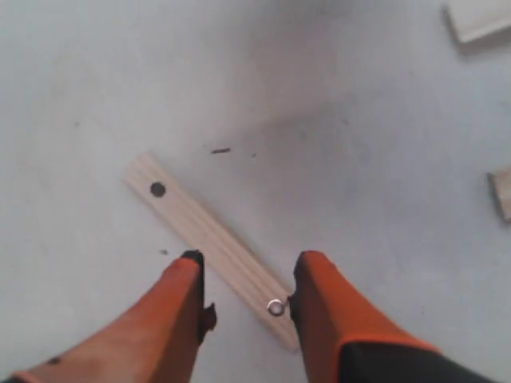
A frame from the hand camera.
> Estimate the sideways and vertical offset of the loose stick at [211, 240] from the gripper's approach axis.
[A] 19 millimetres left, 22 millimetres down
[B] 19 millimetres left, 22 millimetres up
A
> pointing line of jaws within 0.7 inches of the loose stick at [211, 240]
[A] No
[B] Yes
A
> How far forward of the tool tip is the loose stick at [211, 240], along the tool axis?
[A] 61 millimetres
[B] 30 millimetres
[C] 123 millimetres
A
